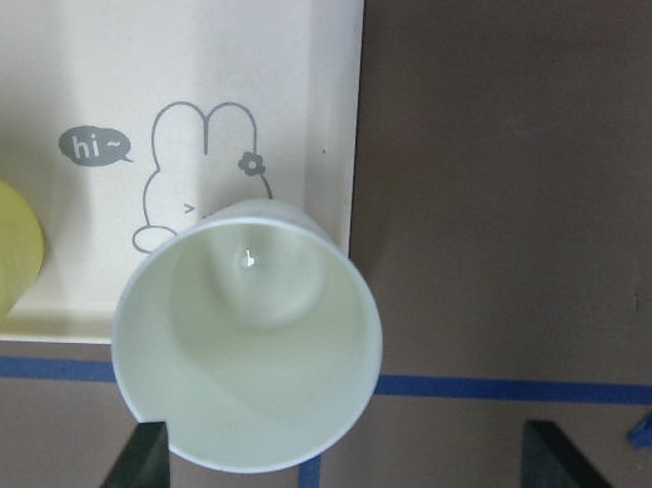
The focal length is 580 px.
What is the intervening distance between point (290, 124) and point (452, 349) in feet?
0.40

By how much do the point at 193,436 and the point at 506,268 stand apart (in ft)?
0.48

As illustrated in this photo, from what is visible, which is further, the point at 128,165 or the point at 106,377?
the point at 106,377

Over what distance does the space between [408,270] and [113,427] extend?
151mm

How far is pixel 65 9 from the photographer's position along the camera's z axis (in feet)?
0.70

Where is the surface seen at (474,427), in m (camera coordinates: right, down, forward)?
(0.068, 0.084, 0.272)

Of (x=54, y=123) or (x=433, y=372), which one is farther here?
(x=433, y=372)

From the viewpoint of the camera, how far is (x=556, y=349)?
263 millimetres

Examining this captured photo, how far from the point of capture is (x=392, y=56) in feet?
0.74

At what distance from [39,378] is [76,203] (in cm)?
8.3

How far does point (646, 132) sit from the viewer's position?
239mm

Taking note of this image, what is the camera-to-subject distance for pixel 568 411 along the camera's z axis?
272mm

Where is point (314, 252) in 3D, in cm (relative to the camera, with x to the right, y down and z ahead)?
(-0.5, 0.3, 24.4)

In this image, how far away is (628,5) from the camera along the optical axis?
22.6 centimetres

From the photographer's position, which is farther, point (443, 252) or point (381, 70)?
point (443, 252)

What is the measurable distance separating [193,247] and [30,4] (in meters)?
0.11

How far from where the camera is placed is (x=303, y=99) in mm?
228

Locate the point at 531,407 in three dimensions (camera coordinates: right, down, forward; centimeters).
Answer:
(9.3, 7.4, 27.1)

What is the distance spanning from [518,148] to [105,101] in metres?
0.17

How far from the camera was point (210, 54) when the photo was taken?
22.2cm

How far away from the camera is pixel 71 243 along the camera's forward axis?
0.782 ft
